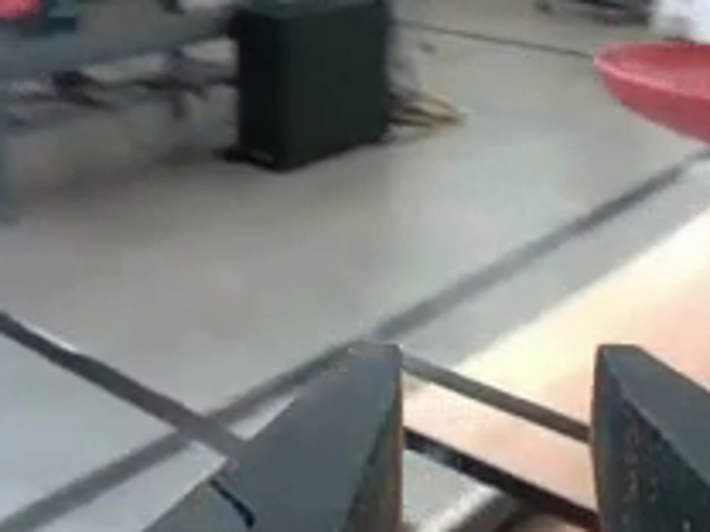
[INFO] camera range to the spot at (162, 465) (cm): 231
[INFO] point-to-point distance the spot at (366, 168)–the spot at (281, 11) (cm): 64
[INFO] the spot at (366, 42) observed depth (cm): 405
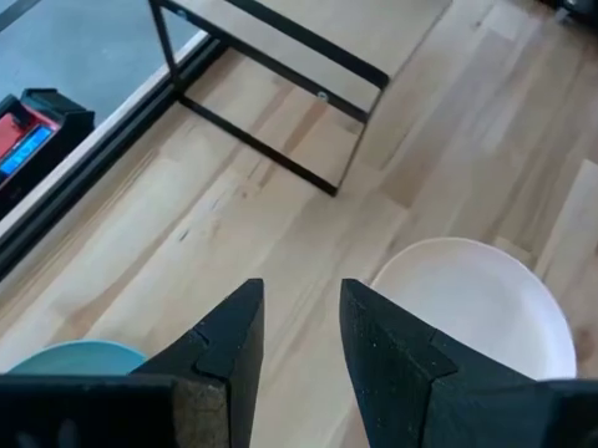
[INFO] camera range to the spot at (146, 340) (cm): 35
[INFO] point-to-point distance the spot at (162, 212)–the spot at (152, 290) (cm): 8
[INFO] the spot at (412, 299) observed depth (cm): 38
